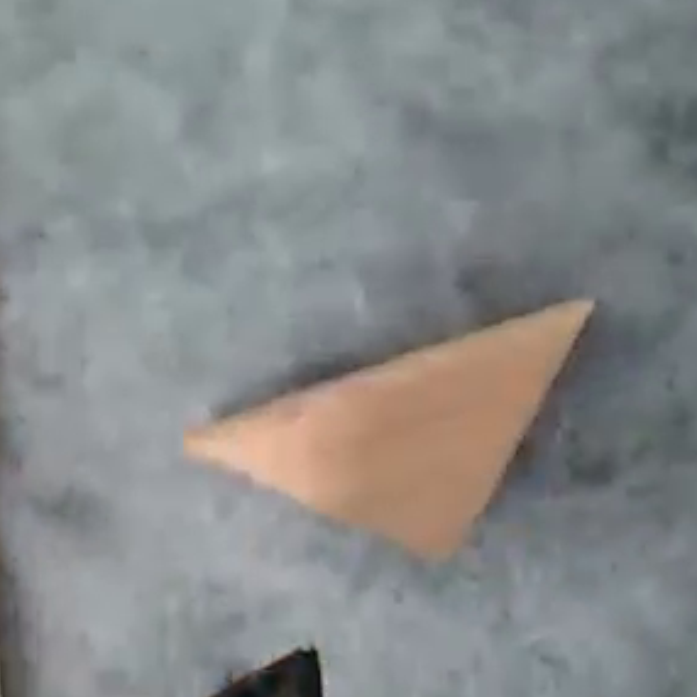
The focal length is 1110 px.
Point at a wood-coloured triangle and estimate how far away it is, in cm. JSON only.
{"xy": [402, 429], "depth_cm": 12.3}
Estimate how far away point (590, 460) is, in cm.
13.1
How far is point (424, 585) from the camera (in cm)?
13.8
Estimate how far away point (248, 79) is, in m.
0.118
